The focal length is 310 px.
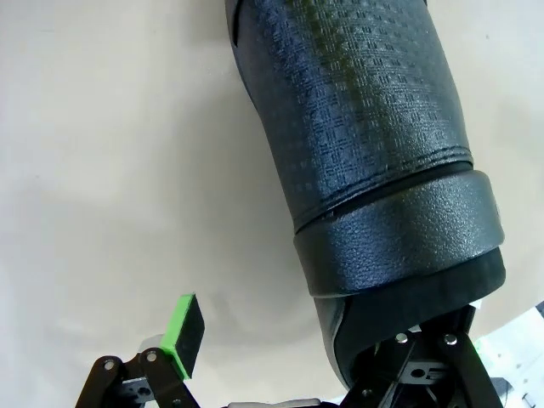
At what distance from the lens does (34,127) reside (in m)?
0.124

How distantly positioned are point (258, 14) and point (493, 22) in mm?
146

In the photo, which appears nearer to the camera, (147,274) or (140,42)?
(140,42)

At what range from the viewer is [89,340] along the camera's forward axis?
198mm

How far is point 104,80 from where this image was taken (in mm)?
122

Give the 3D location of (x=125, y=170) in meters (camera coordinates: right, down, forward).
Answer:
(-0.075, -0.019, 0.144)

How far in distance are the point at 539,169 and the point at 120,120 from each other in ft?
0.934

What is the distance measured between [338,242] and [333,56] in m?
0.054

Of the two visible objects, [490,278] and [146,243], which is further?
[146,243]

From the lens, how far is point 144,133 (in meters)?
0.137

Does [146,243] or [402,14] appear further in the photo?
[146,243]

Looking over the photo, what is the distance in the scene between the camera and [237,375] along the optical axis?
23.2cm

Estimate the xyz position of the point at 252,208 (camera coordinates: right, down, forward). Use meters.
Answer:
(-0.011, 0.000, 0.162)

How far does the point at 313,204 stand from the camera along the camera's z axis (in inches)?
3.61

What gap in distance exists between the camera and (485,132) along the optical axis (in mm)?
157

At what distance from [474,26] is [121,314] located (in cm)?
28.7

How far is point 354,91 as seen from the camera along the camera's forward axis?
0.081 m

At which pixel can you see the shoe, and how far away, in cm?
[374,169], 8.0 cm
